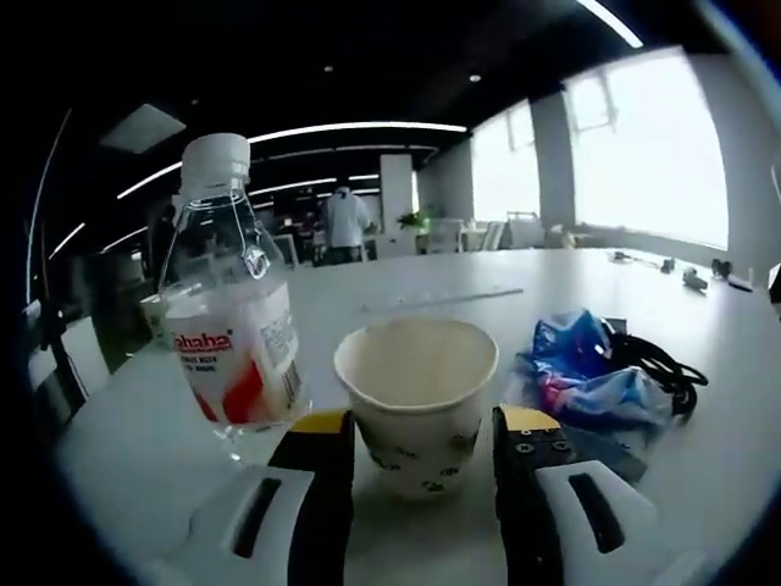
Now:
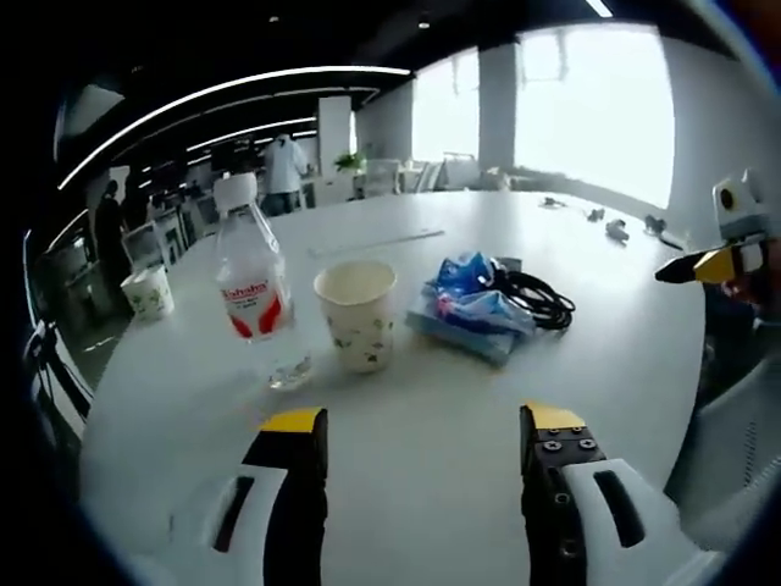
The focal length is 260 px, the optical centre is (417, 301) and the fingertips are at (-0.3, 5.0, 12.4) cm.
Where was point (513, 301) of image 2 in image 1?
[650, 382]
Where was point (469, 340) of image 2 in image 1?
[587, 443]
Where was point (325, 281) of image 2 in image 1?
[361, 352]
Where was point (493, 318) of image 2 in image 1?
[623, 408]
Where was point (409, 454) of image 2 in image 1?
out of view
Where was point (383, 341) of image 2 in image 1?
[460, 464]
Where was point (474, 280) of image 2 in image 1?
[581, 349]
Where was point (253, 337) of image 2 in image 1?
[222, 425]
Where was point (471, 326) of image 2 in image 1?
[591, 422]
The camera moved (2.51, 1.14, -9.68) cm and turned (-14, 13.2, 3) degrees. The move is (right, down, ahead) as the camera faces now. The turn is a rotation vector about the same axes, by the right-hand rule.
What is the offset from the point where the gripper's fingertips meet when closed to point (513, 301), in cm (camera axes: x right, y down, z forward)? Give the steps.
Same point in image 1: (650, 382)
Lens distortion: too large to triangulate
Depth ~ 27.6 cm
Right of the camera ~ 10.7 cm
Down from the camera ~ 0.1 cm
From the fingertips = (right, down, depth) - fingertips = (10.7, 0.1, 27.6) - (-0.3, 5.0, 12.4) = (11.0, -4.9, 15.2) cm
Would closing now pinch that exact spot? no
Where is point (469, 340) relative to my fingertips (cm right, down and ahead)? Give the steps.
Same point in image 1: (587, 443)
Lens distortion: too large to triangulate
Depth ~ 23.6 cm
Right of the camera = (x - centre x) * depth / focal length = (469 - 417) * 23.6 / 260 = 4.7 cm
Down from the camera = (y - centre y) * depth / focal length = (340 - 301) * 23.6 / 260 = 3.5 cm
From the fingertips = (right, down, depth) - fingertips = (4.7, 3.5, 23.6) - (-0.3, 5.0, 12.4) = (5.0, -1.5, 11.2) cm
Would closing now pinch that exact spot? no
